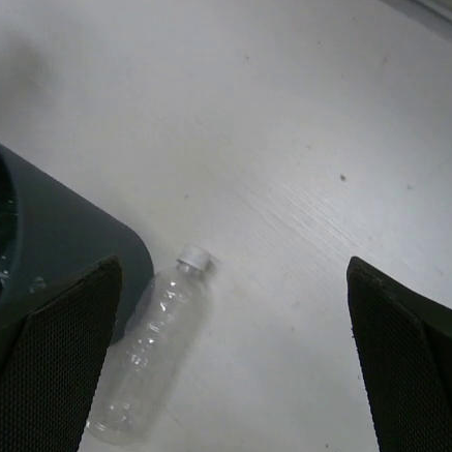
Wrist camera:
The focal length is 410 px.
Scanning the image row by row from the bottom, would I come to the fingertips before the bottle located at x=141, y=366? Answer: no
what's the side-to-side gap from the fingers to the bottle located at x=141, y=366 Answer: 4.7 inches left
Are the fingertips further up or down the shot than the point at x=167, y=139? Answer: down
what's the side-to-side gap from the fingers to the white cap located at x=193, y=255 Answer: 2.3 inches left
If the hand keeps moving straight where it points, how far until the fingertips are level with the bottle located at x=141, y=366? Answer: 3.1 inches
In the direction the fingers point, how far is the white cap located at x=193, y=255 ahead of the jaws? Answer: 6.8 inches
